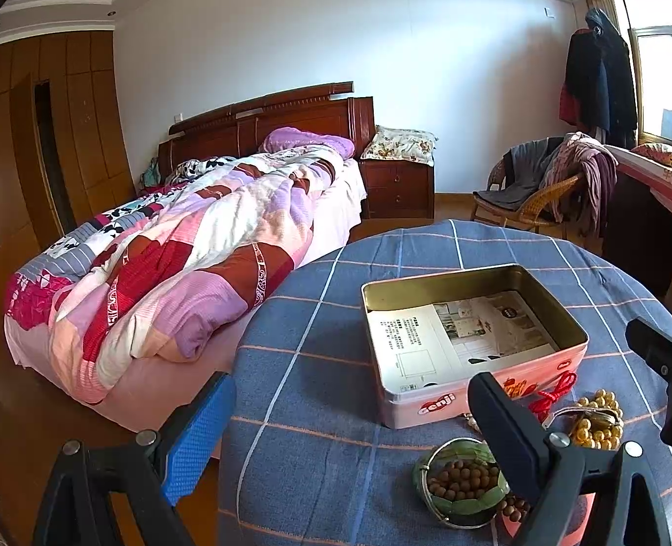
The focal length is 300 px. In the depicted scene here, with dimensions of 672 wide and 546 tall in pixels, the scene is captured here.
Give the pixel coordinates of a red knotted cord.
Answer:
(553, 393)

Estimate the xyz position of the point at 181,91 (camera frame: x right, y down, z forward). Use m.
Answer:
(-1.515, -1.776, 2.260)

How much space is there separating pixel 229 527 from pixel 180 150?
2933 millimetres

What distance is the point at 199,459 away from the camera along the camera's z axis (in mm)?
73

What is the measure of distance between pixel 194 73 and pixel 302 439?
3096mm

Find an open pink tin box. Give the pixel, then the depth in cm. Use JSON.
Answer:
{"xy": [476, 339], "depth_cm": 28.3}

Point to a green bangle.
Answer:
(469,506)

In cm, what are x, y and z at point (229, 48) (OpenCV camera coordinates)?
(-97.0, -200.4, 201.4)

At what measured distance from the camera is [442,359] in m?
0.267

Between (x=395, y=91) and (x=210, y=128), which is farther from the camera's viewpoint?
(x=210, y=128)

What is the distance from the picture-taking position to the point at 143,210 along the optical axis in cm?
119.7

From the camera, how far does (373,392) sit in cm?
24.6

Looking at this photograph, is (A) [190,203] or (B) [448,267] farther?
(A) [190,203]

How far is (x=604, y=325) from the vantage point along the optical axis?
9.96 inches

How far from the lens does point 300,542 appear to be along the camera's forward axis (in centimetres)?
12.6

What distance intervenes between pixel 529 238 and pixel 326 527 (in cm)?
50.5

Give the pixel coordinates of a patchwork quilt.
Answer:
[191, 265]

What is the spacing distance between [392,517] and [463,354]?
6.76 inches

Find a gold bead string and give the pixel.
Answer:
(583,434)

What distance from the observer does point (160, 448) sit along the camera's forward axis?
6.1 cm

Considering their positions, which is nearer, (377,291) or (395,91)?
(377,291)

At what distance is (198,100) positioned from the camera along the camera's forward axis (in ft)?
7.518
